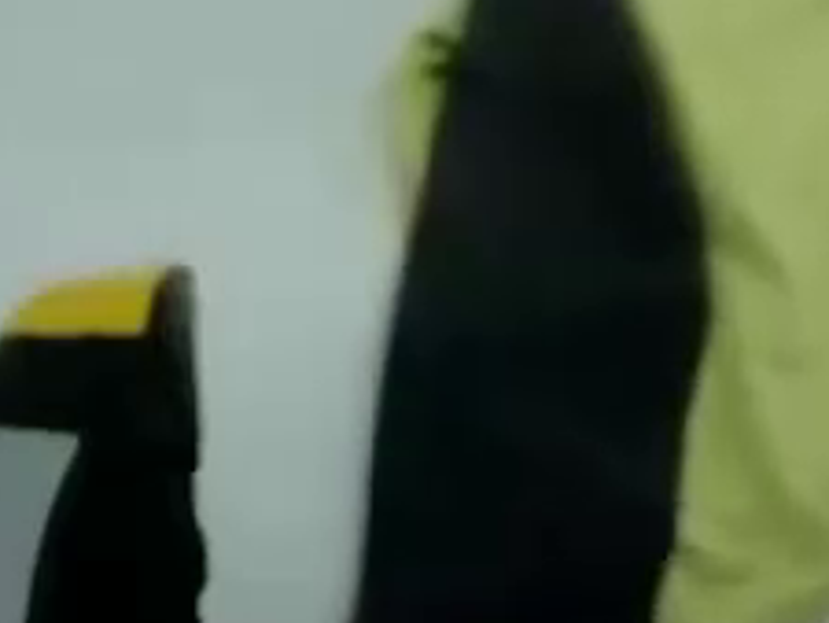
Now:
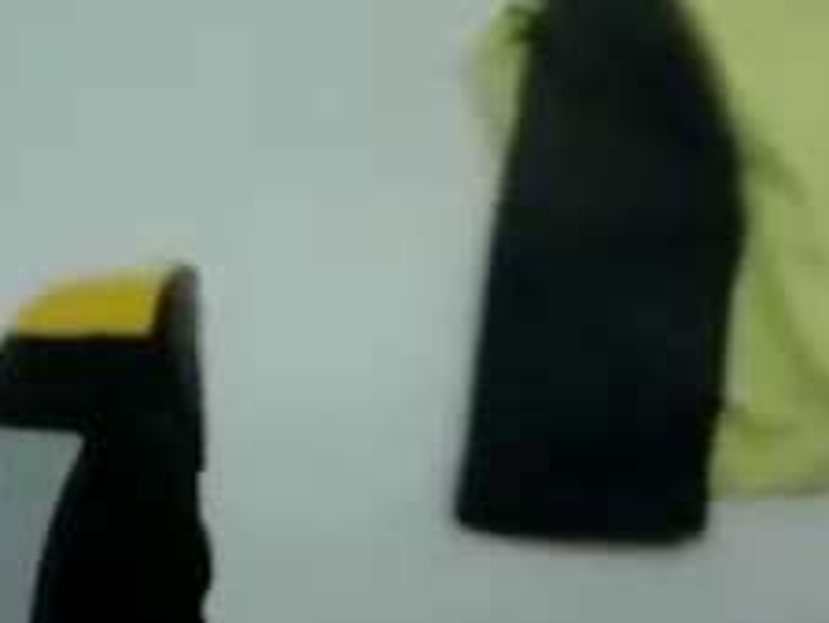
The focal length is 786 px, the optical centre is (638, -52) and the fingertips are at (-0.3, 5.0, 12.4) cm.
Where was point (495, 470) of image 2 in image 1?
out of view
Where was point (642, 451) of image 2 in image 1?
[576, 594]
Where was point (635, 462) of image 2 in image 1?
[566, 609]
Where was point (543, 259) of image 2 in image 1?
[455, 345]
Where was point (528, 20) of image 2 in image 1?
[447, 51]
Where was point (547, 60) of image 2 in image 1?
[466, 99]
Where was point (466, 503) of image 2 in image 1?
out of view
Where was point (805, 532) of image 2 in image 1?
out of view
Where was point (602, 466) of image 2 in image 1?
[524, 614]
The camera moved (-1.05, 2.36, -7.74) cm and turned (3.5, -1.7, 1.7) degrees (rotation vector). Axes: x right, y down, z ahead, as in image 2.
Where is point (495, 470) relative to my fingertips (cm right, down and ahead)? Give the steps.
In image 1: out of view, so can't triangulate
Depth by eye ≈ 21.9 cm
Right of the camera ≈ -4.8 cm
Down from the camera ≈ 17.6 cm
Offset = (right, down, depth) − fingertips = (-4.8, 17.6, 21.9) − (-0.3, 5.0, 12.4) = (-4.5, 12.6, 9.5) cm
Between the fingers? no
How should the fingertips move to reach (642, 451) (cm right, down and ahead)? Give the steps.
In image 1: (576, 594)
Lens distortion: too large to triangulate
Depth by eye ≈ 23.8 cm
Right of the camera ≈ 0.2 cm
Down from the camera ≈ 17.9 cm
Offset = (right, down, depth) − fingertips = (0.2, 17.9, 23.8) − (-0.3, 5.0, 12.4) = (0.5, 12.9, 11.4) cm
Between the fingers? no
